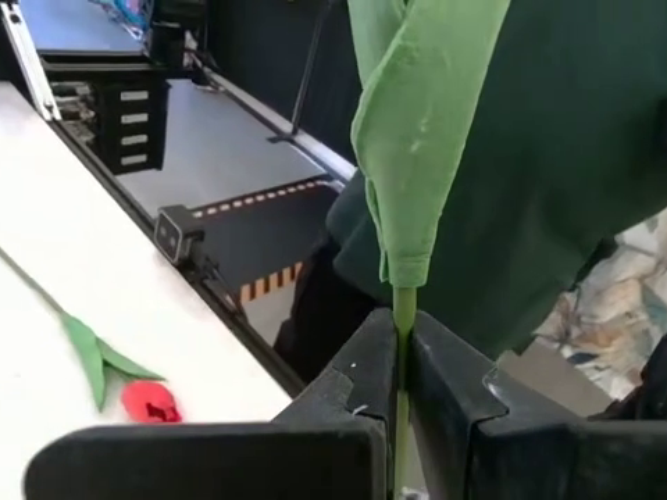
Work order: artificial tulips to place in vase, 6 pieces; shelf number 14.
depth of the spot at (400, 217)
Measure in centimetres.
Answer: I'd estimate 9.2 centimetres.
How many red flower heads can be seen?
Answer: One
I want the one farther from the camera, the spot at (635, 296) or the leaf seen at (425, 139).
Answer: The spot at (635, 296) is further away.
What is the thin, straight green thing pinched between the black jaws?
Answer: A flower stem
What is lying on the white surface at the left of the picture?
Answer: An artificial red tulip
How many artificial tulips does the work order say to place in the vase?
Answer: 6 pieces
